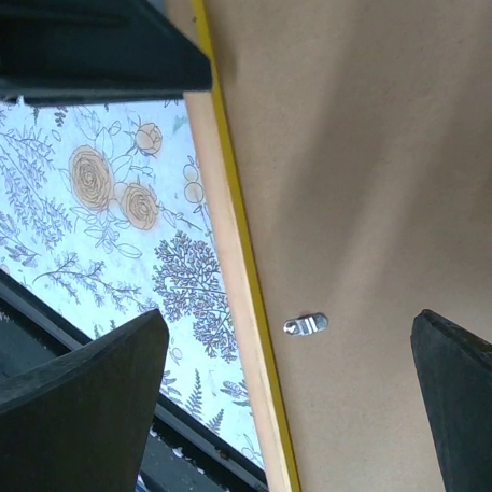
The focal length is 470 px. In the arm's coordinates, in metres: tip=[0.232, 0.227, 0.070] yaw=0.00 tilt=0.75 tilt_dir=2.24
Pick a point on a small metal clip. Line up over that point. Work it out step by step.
Small metal clip: pixel (307, 324)
Spot straight below the gripper: (365, 264)
Error right in the image ≈ -0.028 m
Error up in the image ≈ -0.035 m
Image right, in the arm's axes = (cos(yaw), sin(yaw)) = (cos(0.00), sin(0.00)) = (1.000, 0.000)
Image up, in the arm's axes = (-sin(yaw), cos(yaw)) = (0.000, 1.000)
Move = error right × image right + error up × image up = -0.028 × (1.000, 0.000) + (-0.035) × (0.000, 1.000) = (-0.028, -0.035) m
New position = tip + move = (0.232, 0.227) + (-0.028, -0.035) = (0.204, 0.192) m
Distance to move = √((-0.028)² + (-0.035)²) = 0.045 m
Lined up before moving (within 0.02 m)? 0.045 ≥ 0.02, so no
